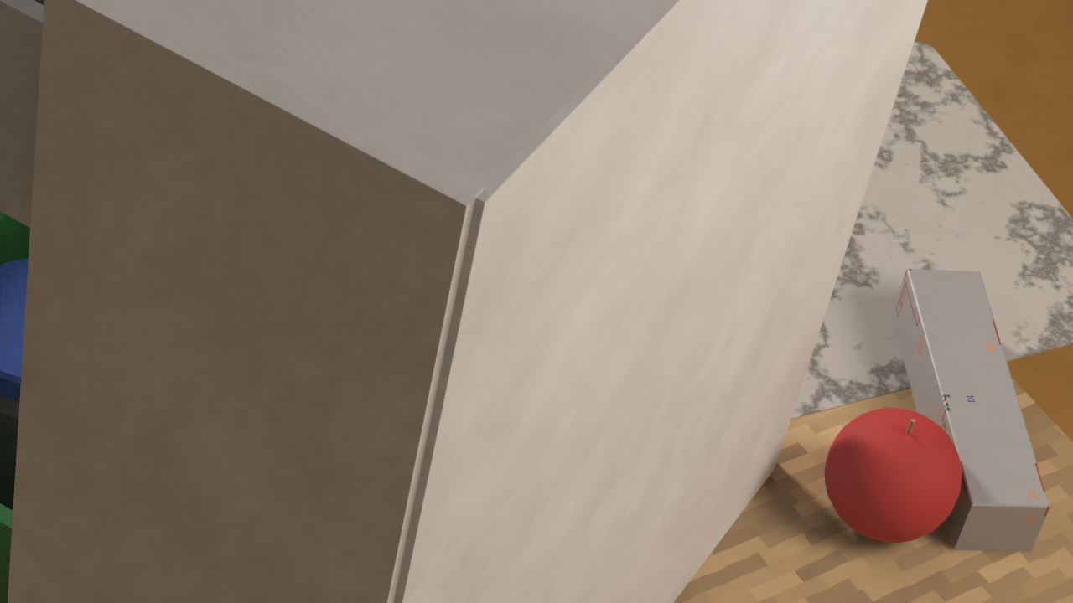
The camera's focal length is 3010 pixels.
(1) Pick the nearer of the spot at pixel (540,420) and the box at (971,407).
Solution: the spot at pixel (540,420)
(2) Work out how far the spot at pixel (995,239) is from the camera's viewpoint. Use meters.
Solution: approx. 1.86 meters
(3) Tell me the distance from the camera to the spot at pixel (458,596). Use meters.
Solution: approx. 1.19 meters
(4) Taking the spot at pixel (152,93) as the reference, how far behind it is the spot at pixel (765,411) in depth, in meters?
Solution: approx. 0.56 meters
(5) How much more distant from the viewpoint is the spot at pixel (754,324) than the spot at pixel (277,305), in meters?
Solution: approx. 0.40 meters
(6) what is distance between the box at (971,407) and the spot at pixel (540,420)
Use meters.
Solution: approx. 0.58 meters
